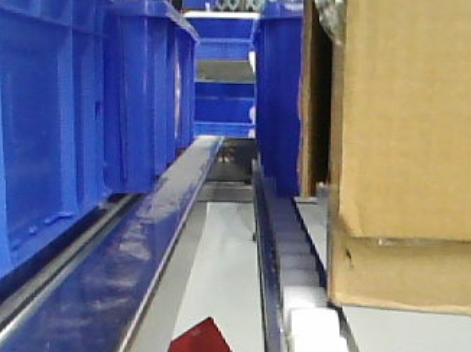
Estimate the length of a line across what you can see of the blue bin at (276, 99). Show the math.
True span ≈ 15.5 cm
Opposite edges: (275, 179), (279, 2)
Apparent span = √((279 − 275)² + (179 − 2)²) = 177 px
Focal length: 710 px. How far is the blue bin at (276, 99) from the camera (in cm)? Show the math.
Distance from the camera = focal length × true span ÷ apparent span = 710 × 15.5 ÷ 177 = 62.2 cm
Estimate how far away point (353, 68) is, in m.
0.301
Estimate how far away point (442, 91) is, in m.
0.298
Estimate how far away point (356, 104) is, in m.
0.303
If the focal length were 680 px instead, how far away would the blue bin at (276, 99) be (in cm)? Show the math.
Distance from the camera = focal length × true span ÷ apparent span = 680 × 15.5 ÷ 177 = 59.5 cm
